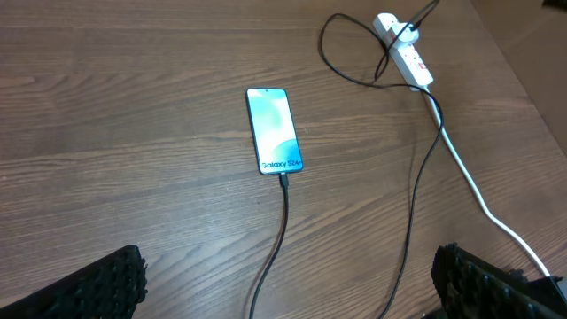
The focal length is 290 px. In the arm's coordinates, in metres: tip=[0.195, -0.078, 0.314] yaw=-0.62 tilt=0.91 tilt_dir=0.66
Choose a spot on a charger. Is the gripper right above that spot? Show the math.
Charger: pixel (285, 208)
Spot straight below the gripper: (197, 277)
Gap right in the picture ≈ 0.122 m
Gap up in the picture ≈ 0.102 m
Picture right, in the arm's axes = (cos(yaw), sin(yaw)) = (cos(-0.62), sin(-0.62)) = (0.814, -0.581)
Picture up, in the arm's axes = (-sin(yaw), cos(yaw)) = (0.581, 0.814)
Move = gap right × picture right + gap up × picture up = 0.122 × (0.814, -0.581) + 0.102 × (0.581, 0.814) = (0.159, 0.012) m
New position = tip + move = (0.195, -0.078) + (0.159, 0.012) = (0.354, -0.066) m
Length of the move = √(0.159² + 0.012²) = 0.159 m
Lined up (within 0.02 m)? 0.159 ≥ 0.02, so no
